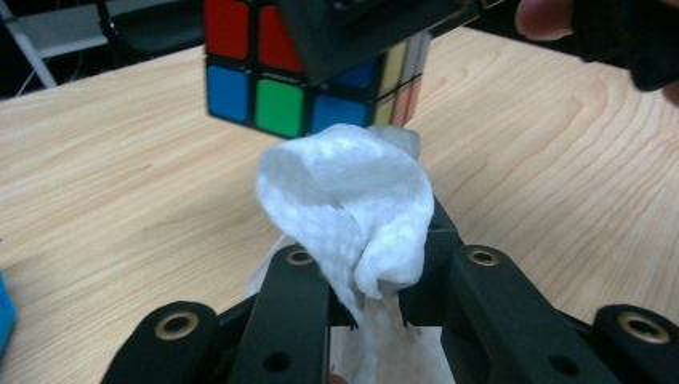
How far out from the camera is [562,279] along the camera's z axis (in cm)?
16.2

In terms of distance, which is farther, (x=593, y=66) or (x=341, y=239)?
(x=593, y=66)

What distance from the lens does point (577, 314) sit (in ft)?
0.487

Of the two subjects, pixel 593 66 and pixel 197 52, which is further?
pixel 197 52

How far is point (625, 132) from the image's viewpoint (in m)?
0.251

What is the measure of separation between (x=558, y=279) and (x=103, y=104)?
0.360m

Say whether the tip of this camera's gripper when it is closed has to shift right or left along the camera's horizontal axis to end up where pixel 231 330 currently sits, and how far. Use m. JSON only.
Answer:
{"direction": "left", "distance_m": 0.030}

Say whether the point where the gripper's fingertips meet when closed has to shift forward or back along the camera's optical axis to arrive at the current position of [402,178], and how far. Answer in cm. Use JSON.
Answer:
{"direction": "back", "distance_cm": 3.4}

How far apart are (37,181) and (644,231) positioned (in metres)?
0.363

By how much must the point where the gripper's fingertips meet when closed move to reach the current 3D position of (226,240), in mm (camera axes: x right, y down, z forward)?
(-70, 18, 71)

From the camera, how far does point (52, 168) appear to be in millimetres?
235

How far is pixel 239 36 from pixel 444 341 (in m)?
0.093

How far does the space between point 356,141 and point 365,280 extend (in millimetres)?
30

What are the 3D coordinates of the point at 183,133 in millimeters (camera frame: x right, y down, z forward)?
(-119, -45, 264)

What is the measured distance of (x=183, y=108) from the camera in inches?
11.55

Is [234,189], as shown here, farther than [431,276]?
Yes

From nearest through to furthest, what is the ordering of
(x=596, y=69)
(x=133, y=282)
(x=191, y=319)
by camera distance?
(x=191, y=319) < (x=133, y=282) < (x=596, y=69)

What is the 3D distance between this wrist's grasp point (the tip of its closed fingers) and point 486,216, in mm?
107

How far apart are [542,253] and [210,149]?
0.216 metres

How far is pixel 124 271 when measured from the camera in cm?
17.1

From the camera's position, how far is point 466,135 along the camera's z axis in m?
0.252

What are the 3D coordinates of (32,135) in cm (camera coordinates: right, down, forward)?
(-23.9, -4.5, 26.8)

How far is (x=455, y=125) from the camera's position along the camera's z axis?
0.860ft

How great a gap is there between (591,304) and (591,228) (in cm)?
5.1

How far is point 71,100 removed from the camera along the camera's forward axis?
12.23 inches

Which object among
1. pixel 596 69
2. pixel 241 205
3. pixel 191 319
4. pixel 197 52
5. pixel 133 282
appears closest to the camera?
pixel 191 319

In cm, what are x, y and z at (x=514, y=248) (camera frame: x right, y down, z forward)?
(8.9, 2.9, 17.5)
